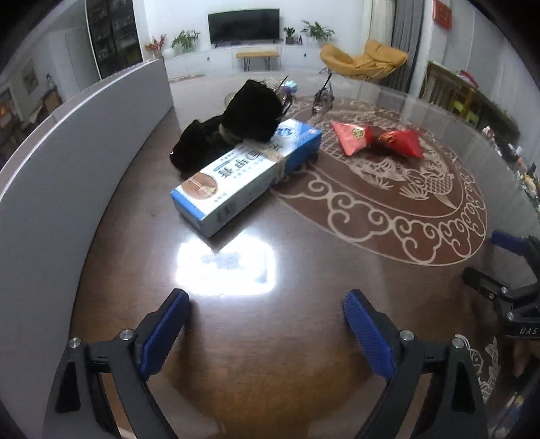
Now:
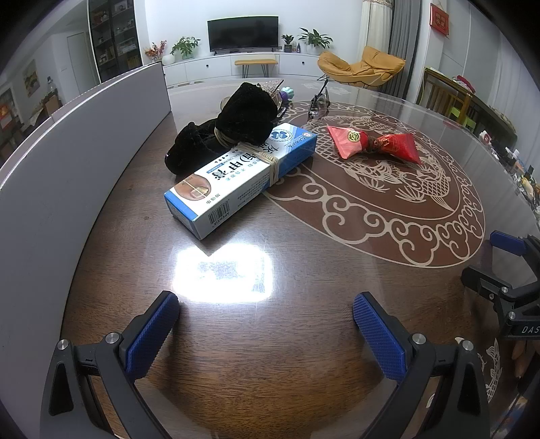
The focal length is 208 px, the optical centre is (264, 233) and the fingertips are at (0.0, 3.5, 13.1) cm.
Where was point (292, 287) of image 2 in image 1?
[298, 284]
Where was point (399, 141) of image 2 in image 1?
[403, 138]
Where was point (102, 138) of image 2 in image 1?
[107, 135]
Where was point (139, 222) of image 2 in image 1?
[146, 219]
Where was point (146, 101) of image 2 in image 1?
[150, 97]
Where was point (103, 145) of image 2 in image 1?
[108, 142]
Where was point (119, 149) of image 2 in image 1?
[123, 145]
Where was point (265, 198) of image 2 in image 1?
[271, 196]
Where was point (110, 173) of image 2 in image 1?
[114, 170]
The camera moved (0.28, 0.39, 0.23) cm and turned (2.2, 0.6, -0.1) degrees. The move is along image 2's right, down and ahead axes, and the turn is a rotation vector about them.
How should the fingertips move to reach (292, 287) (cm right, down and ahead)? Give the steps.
Match in image 1: (298, 284)
Lens distortion: small
Corrected for the turn = (298, 284) rotated by (-2.2, -0.6, 0.1) degrees = (296, 293)
Shift in y = 293 - 287 = 6 px, too small to triangulate
Depth by eye ≈ 11.1 cm
Right of the camera = (x - centre x) × depth / focal length = (292 - 264) × 11.1 / 208 = 1.5 cm
Down from the camera = (y - centre y) × depth / focal length = (287 - 233) × 11.1 / 208 = 2.9 cm
Offset = (right, down, depth) - fingertips = (1.5, 2.9, 11.1) - (0.0, 3.5, 13.1) = (1.5, -0.6, -2.0) cm
Between the fingers? maybe
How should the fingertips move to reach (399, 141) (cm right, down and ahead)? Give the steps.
Match in image 1: (403, 138)
Lens distortion: too large to triangulate
Depth by eye ≈ 16.7 cm
Right of the camera ≈ 14.1 cm
Down from the camera ≈ -9.6 cm
Offset = (right, down, depth) - fingertips = (14.1, -9.6, 16.7) - (0.0, 3.5, 13.1) = (14.1, -13.1, 3.6) cm
Between the fingers? no
